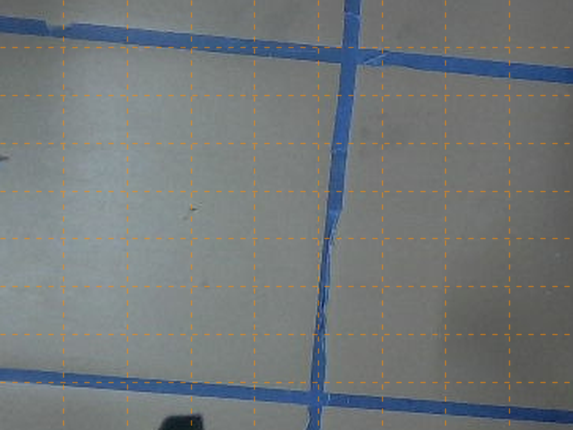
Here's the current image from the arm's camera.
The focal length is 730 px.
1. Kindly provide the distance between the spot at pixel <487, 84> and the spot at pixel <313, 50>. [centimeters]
Somewhere around 11.3 centimeters.
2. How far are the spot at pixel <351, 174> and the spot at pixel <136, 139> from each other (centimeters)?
They're about 14.1 centimeters apart.
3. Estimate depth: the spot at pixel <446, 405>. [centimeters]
The depth is 52.1 centimeters.
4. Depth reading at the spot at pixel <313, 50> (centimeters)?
It's 46.0 centimeters away.
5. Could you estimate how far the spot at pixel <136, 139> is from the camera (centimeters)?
It's roughly 48.7 centimeters from the lens.
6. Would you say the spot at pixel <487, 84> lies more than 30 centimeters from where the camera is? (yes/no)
Yes
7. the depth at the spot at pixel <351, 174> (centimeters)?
48.1 centimeters.
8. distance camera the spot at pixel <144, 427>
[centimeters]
Approximately 54.5 centimeters.
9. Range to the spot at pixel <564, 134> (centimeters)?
Estimated at 46.0 centimeters.
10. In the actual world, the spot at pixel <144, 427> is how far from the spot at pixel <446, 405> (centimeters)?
Roughly 21.3 centimeters.
